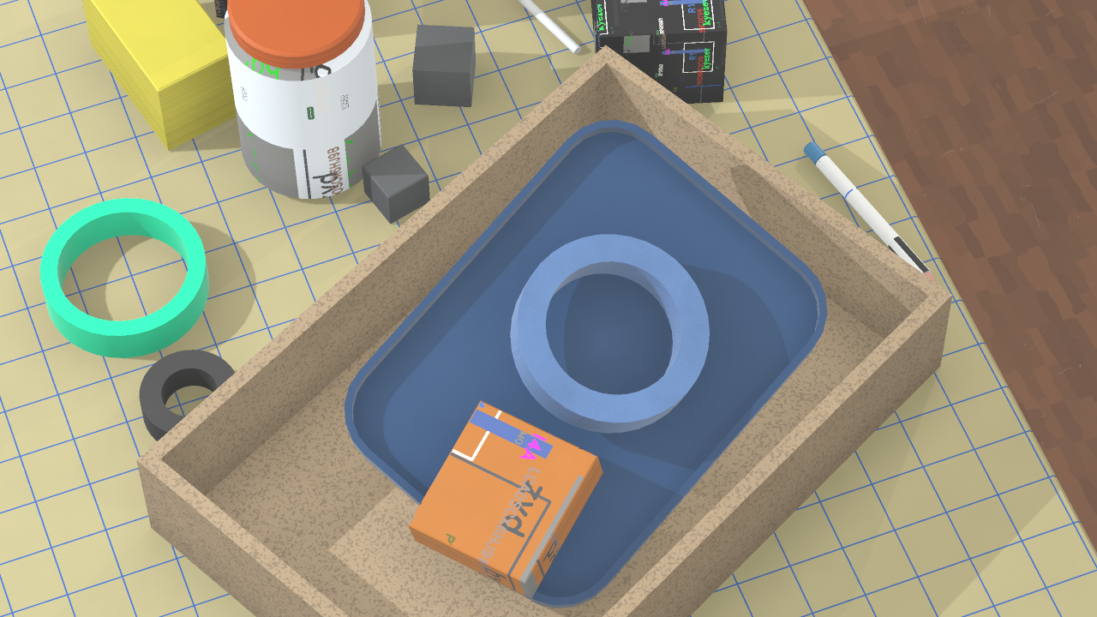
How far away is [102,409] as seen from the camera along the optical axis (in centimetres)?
195.5

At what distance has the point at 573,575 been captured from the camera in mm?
1880

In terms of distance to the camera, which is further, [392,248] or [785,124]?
[785,124]

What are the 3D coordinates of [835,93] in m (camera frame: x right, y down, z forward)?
(0.174, -0.130, 2.073)

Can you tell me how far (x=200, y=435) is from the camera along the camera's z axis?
6.136ft

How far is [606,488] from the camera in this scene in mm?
1890

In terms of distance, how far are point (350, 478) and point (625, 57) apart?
308mm

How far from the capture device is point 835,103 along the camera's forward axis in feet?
6.79

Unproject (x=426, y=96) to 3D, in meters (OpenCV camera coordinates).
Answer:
(-0.074, -0.128, 2.063)

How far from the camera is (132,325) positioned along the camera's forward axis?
1957 millimetres

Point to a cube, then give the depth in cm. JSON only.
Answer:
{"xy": [444, 65], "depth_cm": 204.3}

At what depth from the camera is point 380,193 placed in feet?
6.59

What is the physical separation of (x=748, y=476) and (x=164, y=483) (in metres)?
0.32

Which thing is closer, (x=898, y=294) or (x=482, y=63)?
(x=898, y=294)

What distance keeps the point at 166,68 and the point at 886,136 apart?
3.100 ft

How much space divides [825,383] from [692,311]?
0.378 ft

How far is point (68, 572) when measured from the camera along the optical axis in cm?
189.7

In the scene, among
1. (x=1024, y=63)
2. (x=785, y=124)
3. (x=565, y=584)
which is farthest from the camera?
(x=1024, y=63)
